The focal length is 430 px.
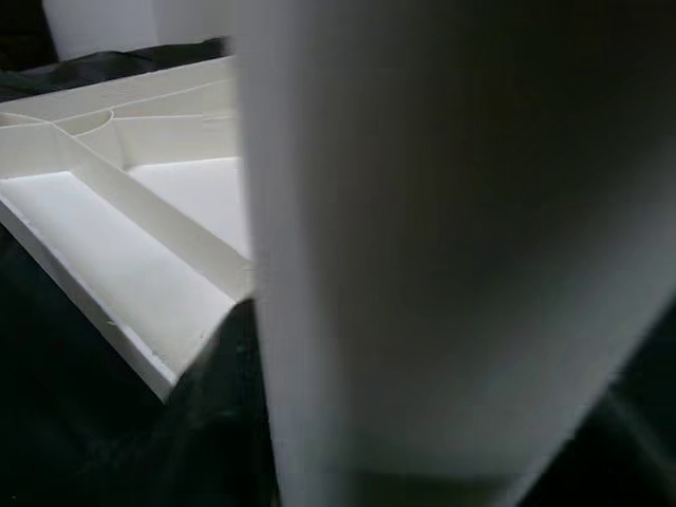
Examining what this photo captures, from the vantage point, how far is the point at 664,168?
4.6 cm

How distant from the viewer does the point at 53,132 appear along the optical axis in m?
0.260

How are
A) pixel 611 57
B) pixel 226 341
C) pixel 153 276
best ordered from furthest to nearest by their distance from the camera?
1. pixel 153 276
2. pixel 226 341
3. pixel 611 57

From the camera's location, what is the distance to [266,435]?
0.201 ft

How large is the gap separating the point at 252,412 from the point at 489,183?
4.4 cm

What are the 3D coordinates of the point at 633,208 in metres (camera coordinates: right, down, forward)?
(0.034, -0.005, 0.049)

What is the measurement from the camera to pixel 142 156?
27.9 cm

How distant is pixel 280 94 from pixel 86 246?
0.626 feet

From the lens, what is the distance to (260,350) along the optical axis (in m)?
0.067

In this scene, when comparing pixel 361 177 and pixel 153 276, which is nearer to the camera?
pixel 361 177

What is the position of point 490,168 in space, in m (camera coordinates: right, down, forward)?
(0.016, -0.009, 0.046)

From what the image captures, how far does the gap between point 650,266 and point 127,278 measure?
0.607 ft

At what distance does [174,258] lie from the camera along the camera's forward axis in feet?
0.648

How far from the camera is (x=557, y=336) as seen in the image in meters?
0.058

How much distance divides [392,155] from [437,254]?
0.043 ft

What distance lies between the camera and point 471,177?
0.153ft

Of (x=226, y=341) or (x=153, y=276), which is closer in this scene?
(x=226, y=341)

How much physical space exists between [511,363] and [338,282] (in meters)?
0.027

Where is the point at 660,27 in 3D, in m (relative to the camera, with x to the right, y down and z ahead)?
(0.030, -0.020, 0.039)

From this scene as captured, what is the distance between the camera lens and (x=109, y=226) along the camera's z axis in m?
0.218

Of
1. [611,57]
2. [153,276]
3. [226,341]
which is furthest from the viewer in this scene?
[153,276]
